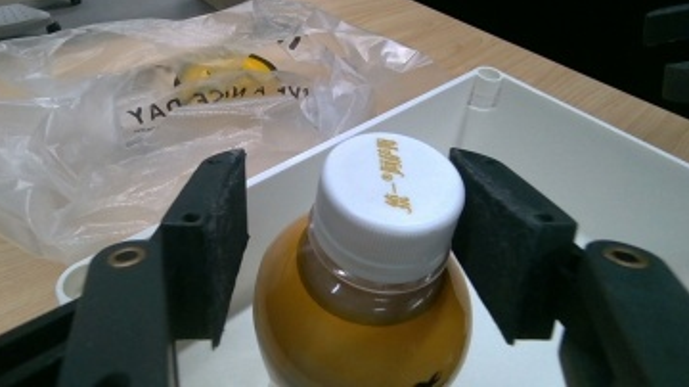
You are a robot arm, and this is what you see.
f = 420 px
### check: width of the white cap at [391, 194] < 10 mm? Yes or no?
No

